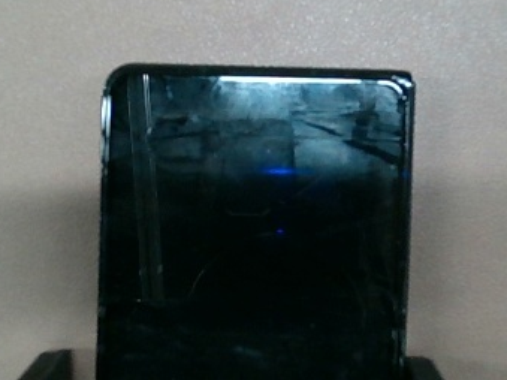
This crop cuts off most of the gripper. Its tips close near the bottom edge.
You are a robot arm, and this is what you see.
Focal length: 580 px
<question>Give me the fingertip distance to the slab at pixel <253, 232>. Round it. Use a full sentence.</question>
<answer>The slab at pixel <253, 232> is located 2 in from the end effector's fingertips.</answer>
